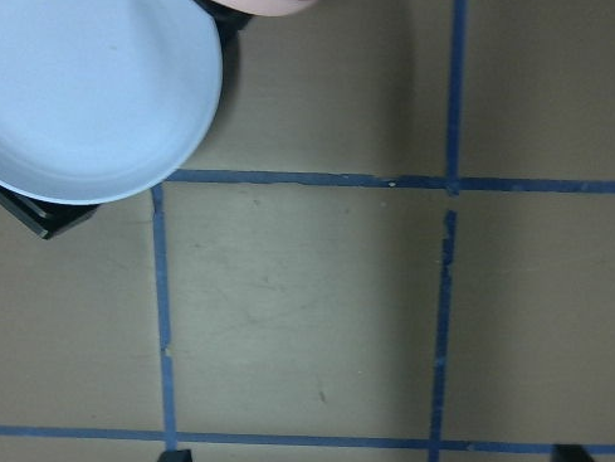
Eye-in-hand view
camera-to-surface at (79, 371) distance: 520 mm
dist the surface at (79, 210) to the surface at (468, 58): 322 mm
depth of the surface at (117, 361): 517 mm
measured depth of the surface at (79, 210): 459 mm
